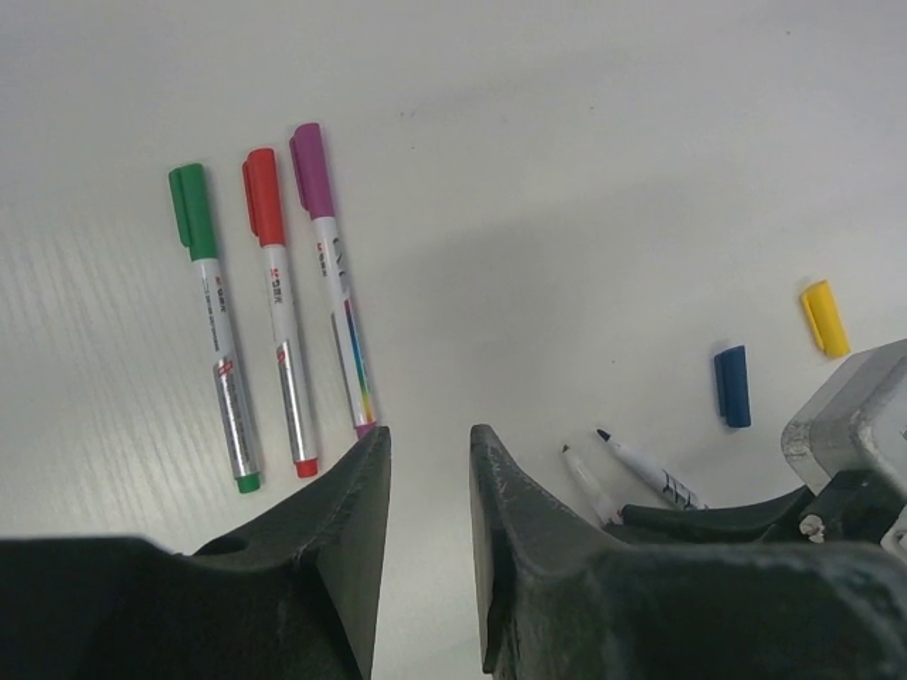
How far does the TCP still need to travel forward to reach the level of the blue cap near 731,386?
Around 0.091 metres to go.
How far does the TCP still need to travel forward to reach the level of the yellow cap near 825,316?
Around 0.126 metres to go.
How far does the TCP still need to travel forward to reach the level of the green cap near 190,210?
Around 0.113 metres to go.
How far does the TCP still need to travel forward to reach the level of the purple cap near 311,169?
Around 0.137 metres to go.
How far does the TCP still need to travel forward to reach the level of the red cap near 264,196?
Around 0.123 metres to go.
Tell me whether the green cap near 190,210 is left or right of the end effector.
That's left.
